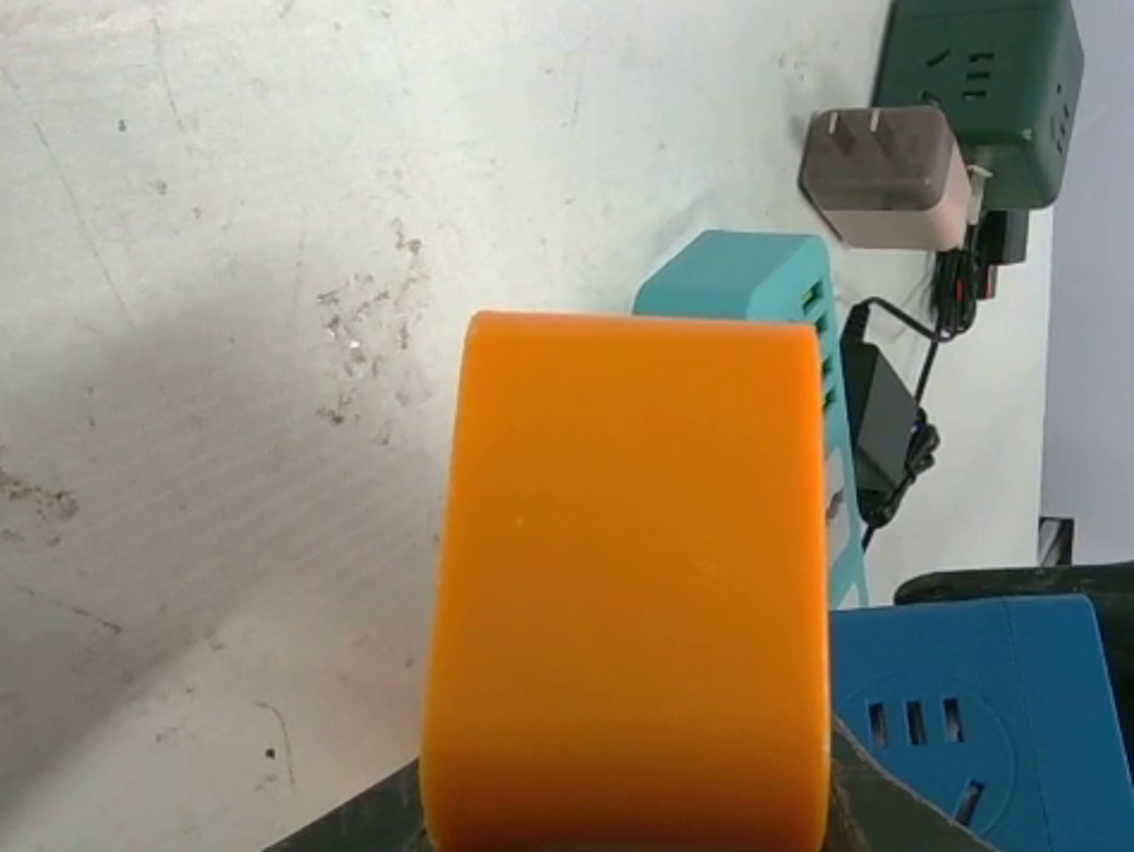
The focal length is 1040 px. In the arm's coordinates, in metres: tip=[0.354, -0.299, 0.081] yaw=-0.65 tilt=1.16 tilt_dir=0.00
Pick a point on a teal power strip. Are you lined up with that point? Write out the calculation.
Teal power strip: pixel (742, 276)
Going straight down, the gripper lands at: (321, 621)
Gap right in the image ≈ 0.111 m
Gap up in the image ≈ 0.058 m
Image right, in the arm's axes = (cos(yaw), sin(yaw)) = (cos(-0.65), sin(-0.65)) = (0.796, -0.605)
Image up, in the arm's axes = (-sin(yaw), cos(yaw)) = (0.605, 0.796)
Move = gap right × image right + gap up × image up = 0.111 × (0.796, -0.605) + 0.058 × (0.605, 0.796) = (0.123, -0.021) m
Goal = tip + move = (0.354, -0.299) + (0.123, -0.021) = (0.477, -0.320) m
Length of the move = √(0.123² + (-0.021)²) = 0.125 m
Lined up (within 0.02 m)? 0.125 ≥ 0.02, so no
